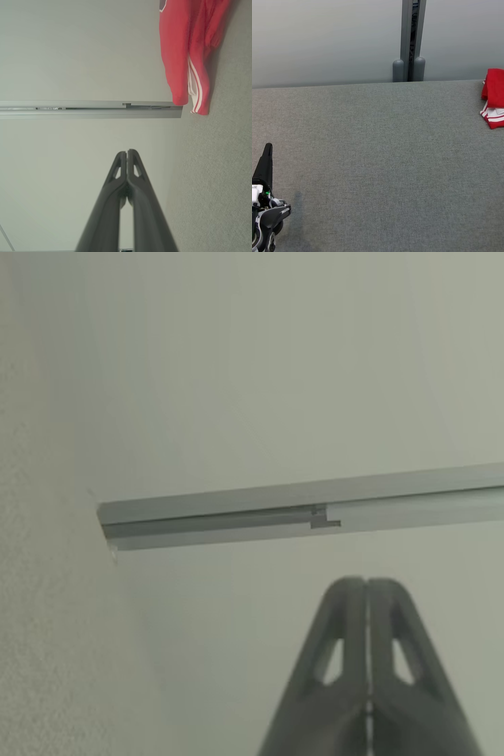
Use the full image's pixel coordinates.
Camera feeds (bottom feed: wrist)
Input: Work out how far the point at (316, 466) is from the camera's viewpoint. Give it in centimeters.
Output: 71.9
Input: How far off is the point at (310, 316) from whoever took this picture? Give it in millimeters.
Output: 642
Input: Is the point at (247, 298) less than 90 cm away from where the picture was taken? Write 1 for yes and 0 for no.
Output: 1
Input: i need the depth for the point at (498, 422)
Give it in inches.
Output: 26.7
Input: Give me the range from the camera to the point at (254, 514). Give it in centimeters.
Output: 76.5
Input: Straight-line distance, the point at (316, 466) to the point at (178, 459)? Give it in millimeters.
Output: 145
